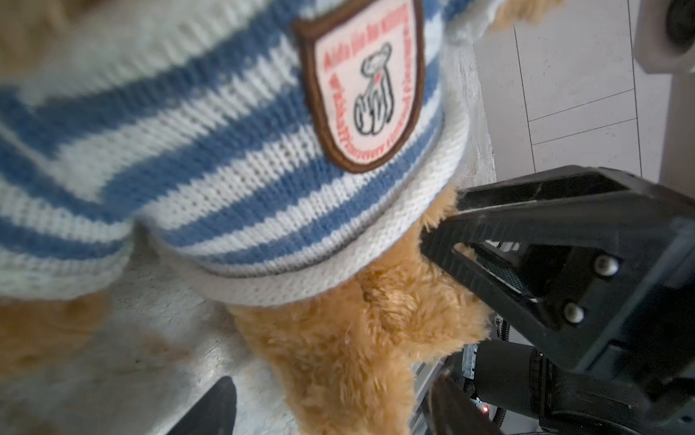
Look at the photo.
which farther the spot at (130,288) or the spot at (522,358):
the spot at (522,358)
measured distance the spot at (571,279) to the spot at (130,288):
17 cm
the spot at (319,159) observed depth:
6 cm
the spot at (201,64) depth estimate:
5 cm
